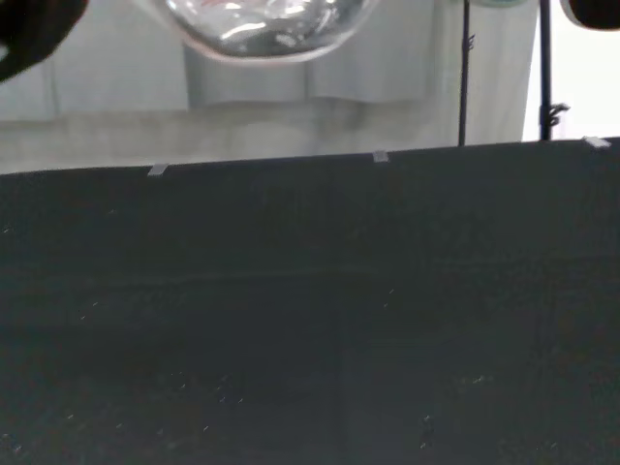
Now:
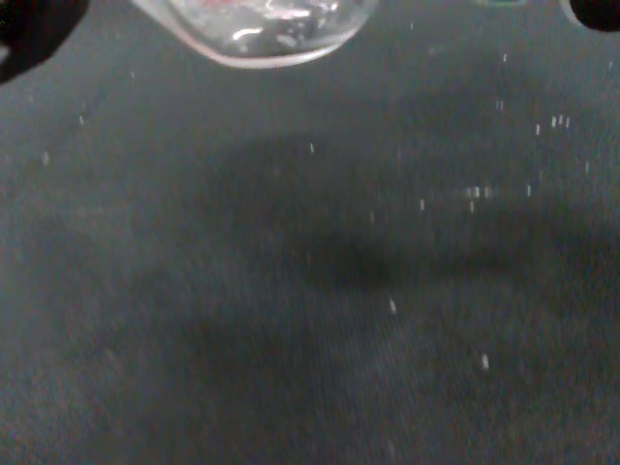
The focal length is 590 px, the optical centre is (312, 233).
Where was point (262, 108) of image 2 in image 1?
out of view
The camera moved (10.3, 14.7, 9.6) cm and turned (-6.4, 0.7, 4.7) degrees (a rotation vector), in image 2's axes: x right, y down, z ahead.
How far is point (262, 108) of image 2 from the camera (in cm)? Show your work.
Match in image 1: out of view, so can't triangulate
Estimated depth ~ 23.3 cm
